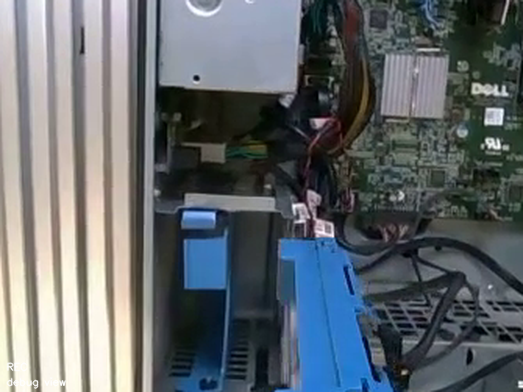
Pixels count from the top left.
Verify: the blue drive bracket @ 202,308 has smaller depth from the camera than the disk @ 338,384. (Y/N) N.
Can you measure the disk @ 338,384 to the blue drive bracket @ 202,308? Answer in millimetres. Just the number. 281
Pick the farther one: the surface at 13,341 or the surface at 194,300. surface at 13,341
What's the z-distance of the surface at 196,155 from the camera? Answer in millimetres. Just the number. 330
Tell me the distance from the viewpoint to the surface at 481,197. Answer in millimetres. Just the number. 451
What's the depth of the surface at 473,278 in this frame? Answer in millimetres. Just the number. 475
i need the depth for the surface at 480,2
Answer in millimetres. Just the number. 376
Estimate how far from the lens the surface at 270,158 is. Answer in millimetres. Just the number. 390
